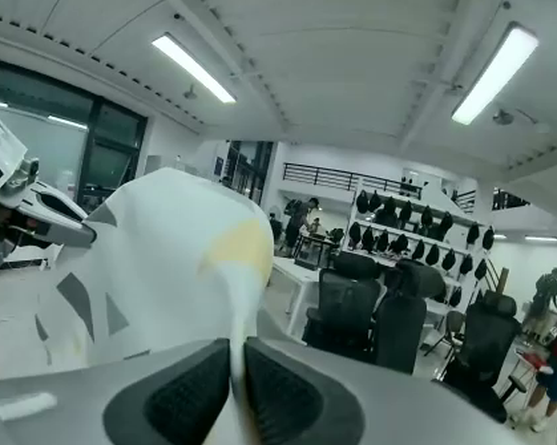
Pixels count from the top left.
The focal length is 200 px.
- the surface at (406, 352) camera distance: 2.6 feet
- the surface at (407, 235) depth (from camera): 8.1 feet
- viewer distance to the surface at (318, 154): 26.2 feet
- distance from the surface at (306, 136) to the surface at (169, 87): 7.9 feet
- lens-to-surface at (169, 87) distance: 8.3 feet
